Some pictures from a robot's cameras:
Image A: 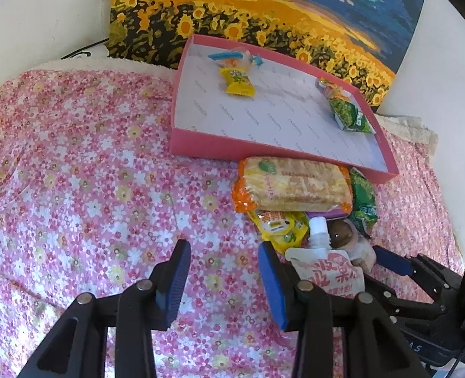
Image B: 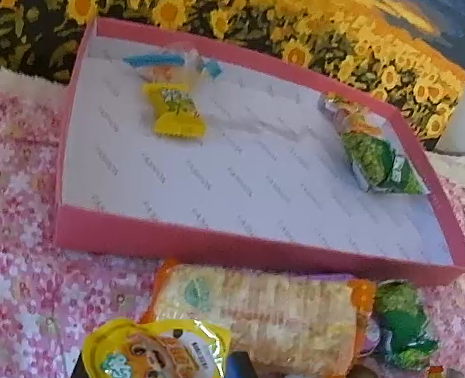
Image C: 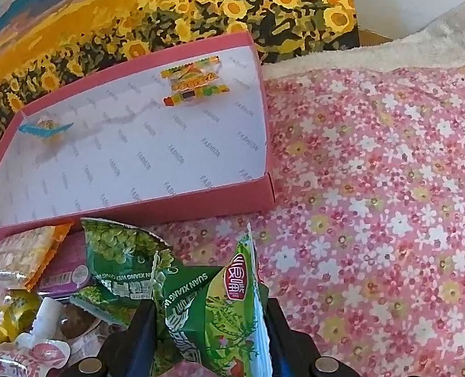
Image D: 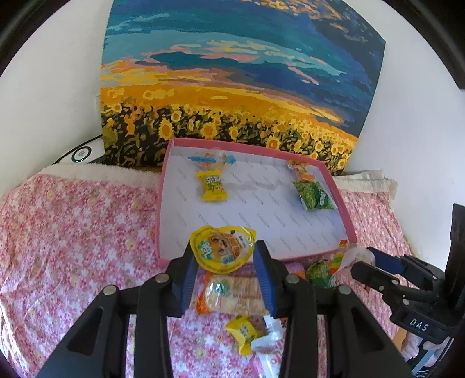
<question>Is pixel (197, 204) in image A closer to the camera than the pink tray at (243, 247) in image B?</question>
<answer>yes</answer>
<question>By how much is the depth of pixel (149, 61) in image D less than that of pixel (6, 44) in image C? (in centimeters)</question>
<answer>9</answer>
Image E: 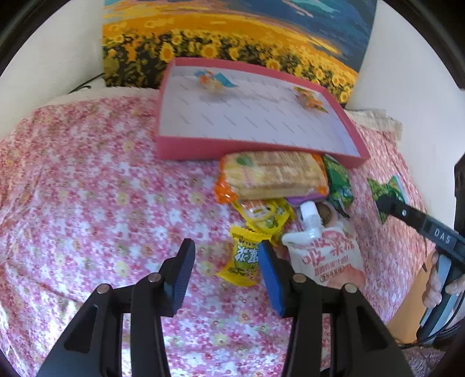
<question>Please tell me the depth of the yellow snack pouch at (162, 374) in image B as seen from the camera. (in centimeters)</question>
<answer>10</answer>
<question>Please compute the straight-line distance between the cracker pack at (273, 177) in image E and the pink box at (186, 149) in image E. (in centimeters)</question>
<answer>7</answer>
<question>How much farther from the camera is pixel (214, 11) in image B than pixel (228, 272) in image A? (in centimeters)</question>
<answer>14</answer>
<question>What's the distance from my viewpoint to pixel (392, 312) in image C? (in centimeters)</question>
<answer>13</answer>
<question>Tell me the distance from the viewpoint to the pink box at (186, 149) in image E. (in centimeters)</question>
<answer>14</answer>
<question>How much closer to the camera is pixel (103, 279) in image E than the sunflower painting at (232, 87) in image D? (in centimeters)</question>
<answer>11</answer>
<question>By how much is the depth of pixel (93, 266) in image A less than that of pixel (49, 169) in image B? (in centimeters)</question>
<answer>8</answer>
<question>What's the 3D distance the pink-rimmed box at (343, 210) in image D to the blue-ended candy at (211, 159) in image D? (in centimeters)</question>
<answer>23</answer>
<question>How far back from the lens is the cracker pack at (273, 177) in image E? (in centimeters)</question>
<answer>13</answer>
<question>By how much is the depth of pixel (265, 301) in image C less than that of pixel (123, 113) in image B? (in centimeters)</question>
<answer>14</answer>
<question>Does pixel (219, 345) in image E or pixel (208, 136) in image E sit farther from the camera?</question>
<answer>pixel (208, 136) in image E</answer>
